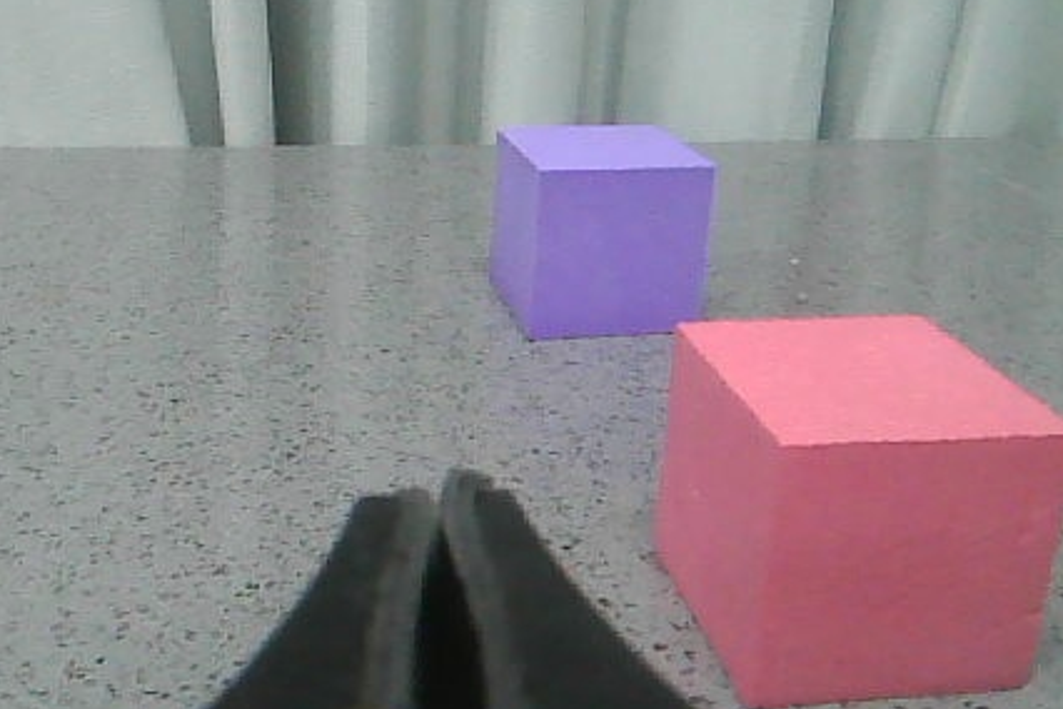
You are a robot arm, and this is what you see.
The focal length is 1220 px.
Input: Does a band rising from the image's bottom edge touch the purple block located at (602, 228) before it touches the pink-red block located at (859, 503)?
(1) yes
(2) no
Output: 2
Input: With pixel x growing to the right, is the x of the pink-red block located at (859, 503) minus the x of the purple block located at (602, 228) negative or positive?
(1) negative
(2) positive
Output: 2
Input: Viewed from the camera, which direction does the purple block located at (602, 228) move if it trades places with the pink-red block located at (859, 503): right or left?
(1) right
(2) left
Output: 1
